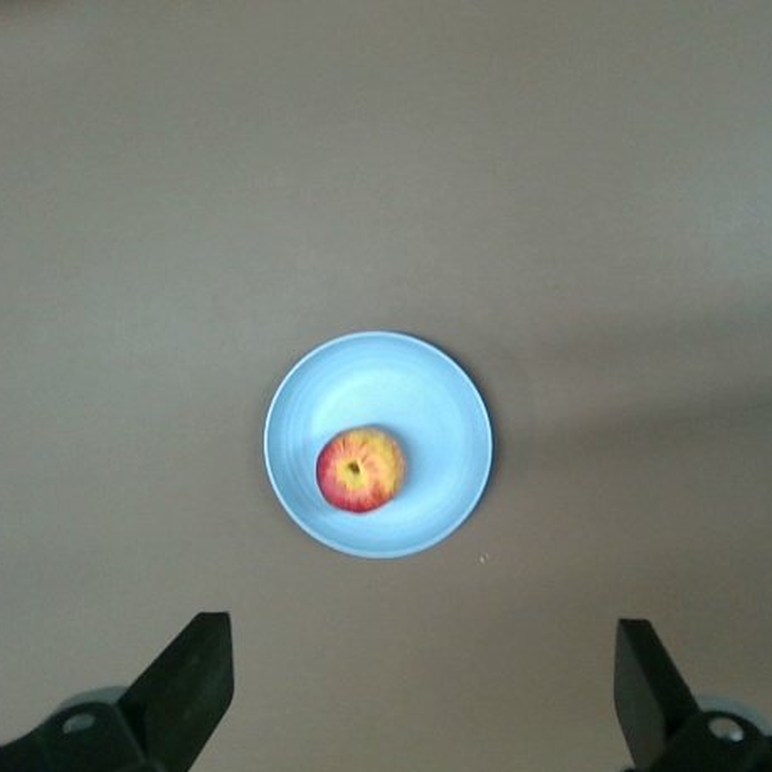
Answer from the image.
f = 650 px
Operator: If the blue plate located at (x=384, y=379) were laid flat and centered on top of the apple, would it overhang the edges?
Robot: yes
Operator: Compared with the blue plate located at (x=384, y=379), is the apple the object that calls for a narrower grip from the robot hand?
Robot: yes
